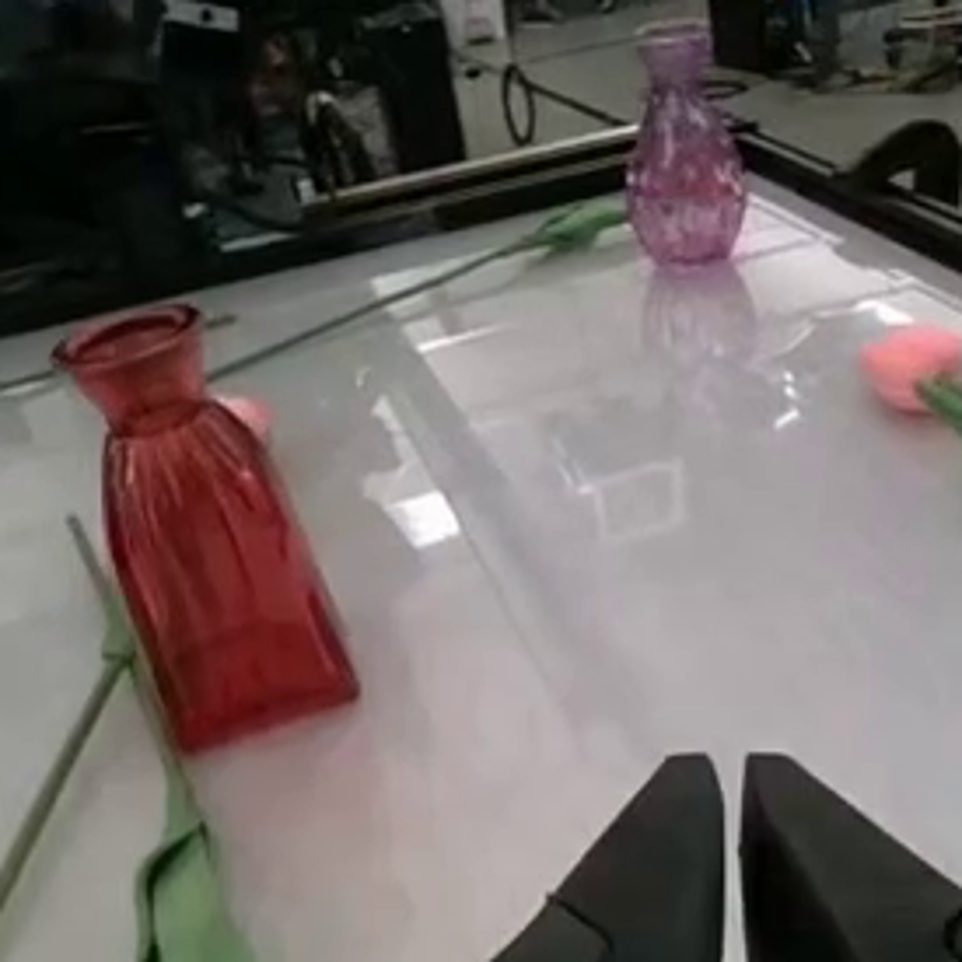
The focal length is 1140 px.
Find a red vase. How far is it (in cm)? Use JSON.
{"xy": [225, 589], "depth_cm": 29.8}
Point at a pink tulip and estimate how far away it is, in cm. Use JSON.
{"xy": [925, 351], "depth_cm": 41.5}
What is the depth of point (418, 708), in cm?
31.6
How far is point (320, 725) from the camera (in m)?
0.316
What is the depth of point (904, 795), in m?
0.267
